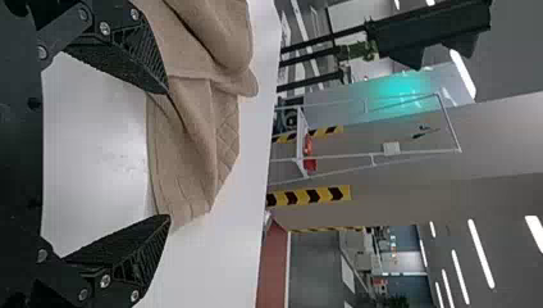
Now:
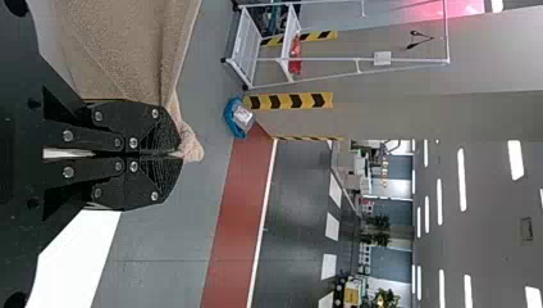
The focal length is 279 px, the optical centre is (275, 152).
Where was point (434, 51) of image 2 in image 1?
[443, 142]
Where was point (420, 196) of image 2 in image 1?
[435, 270]
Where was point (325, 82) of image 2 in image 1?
[341, 175]
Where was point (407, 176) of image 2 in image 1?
[415, 247]
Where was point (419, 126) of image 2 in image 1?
[439, 210]
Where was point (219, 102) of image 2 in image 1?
hidden
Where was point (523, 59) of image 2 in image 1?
[527, 143]
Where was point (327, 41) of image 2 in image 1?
[335, 136]
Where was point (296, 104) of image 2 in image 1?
[314, 199]
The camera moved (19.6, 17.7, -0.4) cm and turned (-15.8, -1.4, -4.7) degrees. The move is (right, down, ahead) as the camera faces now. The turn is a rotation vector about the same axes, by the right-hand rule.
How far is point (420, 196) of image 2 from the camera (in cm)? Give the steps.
In image 1: (435, 270)
Lens distortion: small
Without the rotation = (435, 270) rotated by (15.8, 1.4, 4.7) degrees = (425, 200)
Parallax in x = 425 - 420 = 5 px, too small to triangulate
Depth ≈ 1078.3 cm
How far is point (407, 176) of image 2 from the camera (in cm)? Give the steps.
In image 1: (415, 247)
Lens distortion: small
Without the rotation = (415, 247) rotated by (15.8, 1.4, 4.7) degrees = (410, 178)
Parallax in x = 410 - 407 = 3 px, too small to triangulate
Depth ≈ 1216.2 cm
